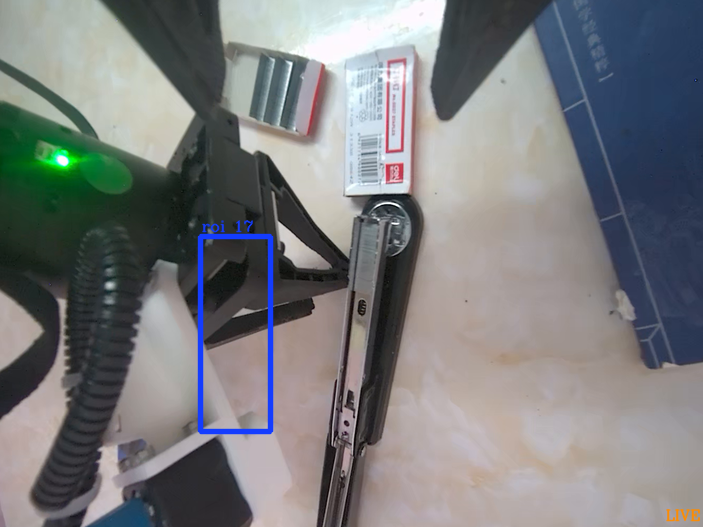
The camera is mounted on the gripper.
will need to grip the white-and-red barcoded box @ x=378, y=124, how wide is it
37 millimeters
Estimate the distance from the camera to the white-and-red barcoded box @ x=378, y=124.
194 millimeters
